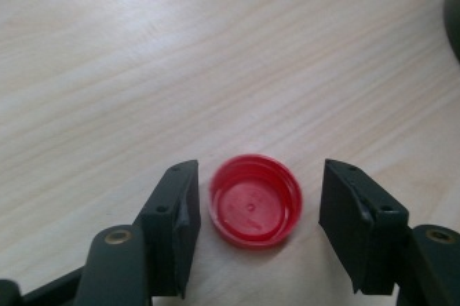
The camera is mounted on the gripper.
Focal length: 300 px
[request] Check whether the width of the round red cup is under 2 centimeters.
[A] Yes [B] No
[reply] B
